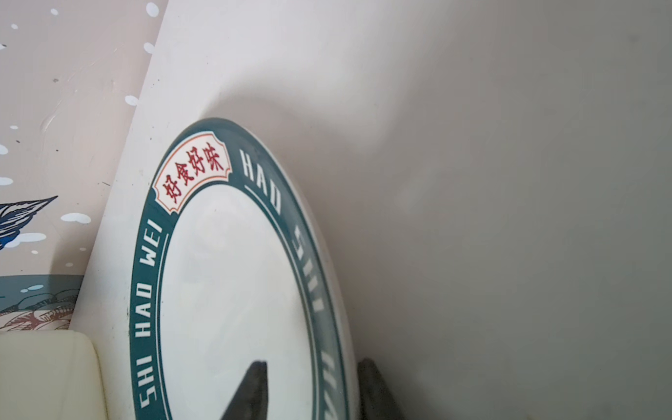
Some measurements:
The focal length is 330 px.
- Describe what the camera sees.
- A white plate with a teal rim bearing Chinese characters and Latin lettering sits on a plain pale surface, with a patterned backdrop and a cream-coloured object at the left and dark gripper tips at the bottom.
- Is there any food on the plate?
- No, it looks empty.
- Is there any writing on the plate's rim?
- Yes, there is.
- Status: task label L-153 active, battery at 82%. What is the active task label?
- L-153
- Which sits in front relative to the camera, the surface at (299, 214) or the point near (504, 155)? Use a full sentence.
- Of the surface at (299, 214) and the point near (504, 155), the shallower in depth is the point near (504, 155).
